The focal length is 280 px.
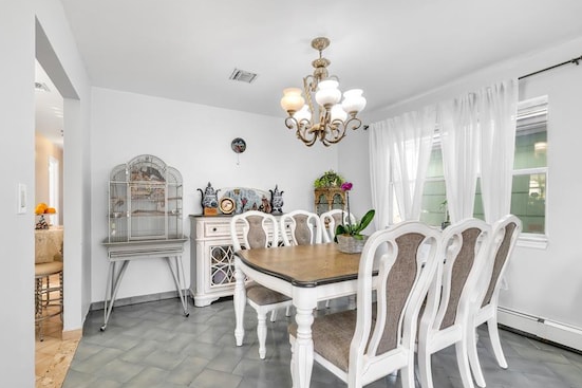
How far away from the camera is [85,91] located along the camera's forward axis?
267cm

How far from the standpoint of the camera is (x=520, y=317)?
269cm

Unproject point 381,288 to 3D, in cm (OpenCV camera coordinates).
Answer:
(41, 43, 130)

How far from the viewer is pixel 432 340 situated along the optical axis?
5.44ft

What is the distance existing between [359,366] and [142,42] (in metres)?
2.75

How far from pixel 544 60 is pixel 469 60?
22.9 inches

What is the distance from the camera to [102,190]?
3108 mm

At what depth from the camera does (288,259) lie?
6.59ft

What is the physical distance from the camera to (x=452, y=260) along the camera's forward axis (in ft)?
5.28

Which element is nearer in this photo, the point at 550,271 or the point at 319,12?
the point at 319,12

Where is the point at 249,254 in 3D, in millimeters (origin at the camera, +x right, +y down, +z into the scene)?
(-333, 478, 2193)

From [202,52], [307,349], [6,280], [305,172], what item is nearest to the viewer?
[6,280]

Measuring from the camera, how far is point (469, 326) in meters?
1.89

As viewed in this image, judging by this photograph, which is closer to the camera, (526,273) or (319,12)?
(319,12)

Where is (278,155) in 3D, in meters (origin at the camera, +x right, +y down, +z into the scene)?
(-0.21, -0.59, 4.38)

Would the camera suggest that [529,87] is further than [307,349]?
Yes

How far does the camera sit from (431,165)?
3.68 meters

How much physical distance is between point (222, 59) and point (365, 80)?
1567mm

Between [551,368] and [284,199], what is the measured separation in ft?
10.7

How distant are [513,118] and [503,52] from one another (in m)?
0.60

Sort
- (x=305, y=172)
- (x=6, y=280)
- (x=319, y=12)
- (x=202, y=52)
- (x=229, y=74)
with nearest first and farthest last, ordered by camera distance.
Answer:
(x=6, y=280) < (x=319, y=12) < (x=202, y=52) < (x=229, y=74) < (x=305, y=172)

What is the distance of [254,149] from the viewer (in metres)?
4.16

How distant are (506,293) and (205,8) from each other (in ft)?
11.8
